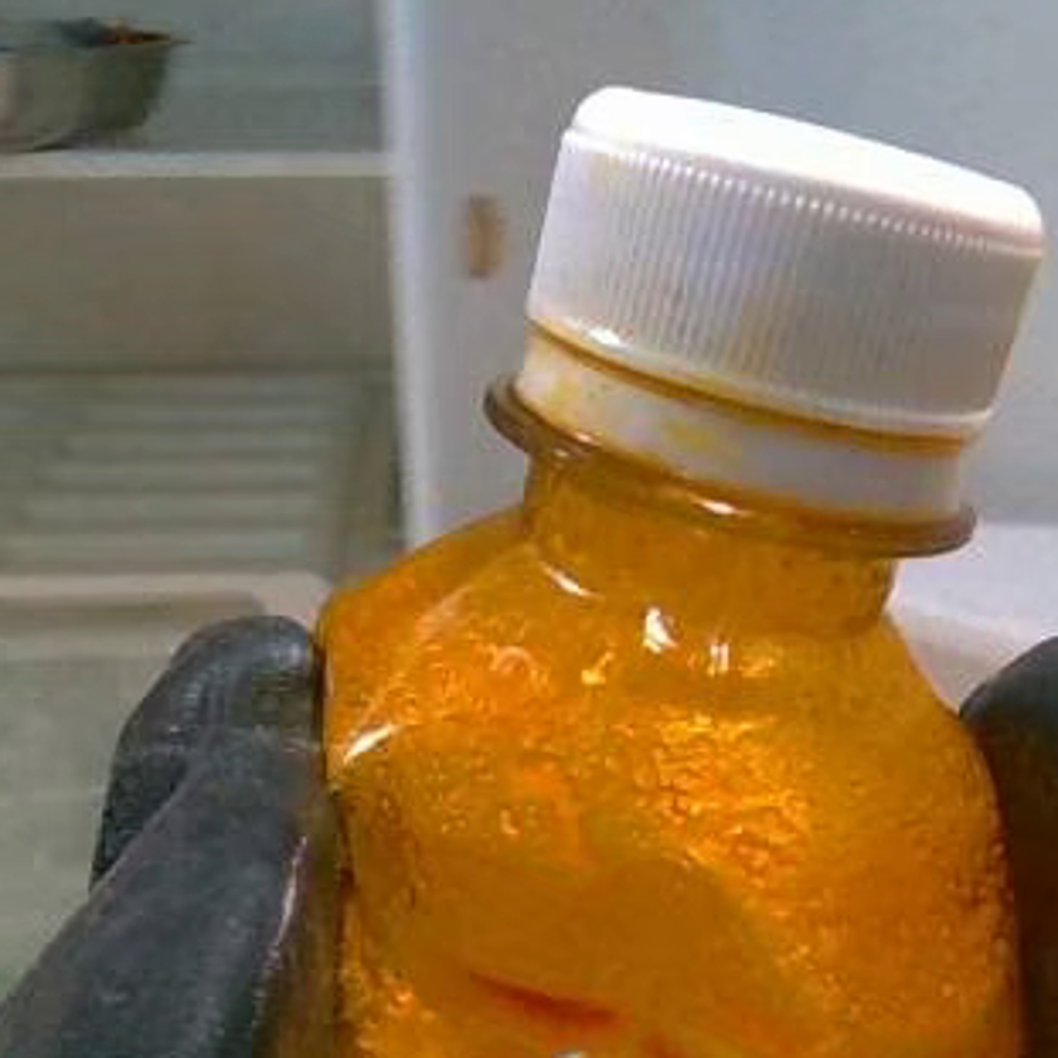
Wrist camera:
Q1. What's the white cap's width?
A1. 0.019 metres

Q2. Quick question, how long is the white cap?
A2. 0.027 metres

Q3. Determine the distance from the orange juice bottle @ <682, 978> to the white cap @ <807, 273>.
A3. 0.038 metres

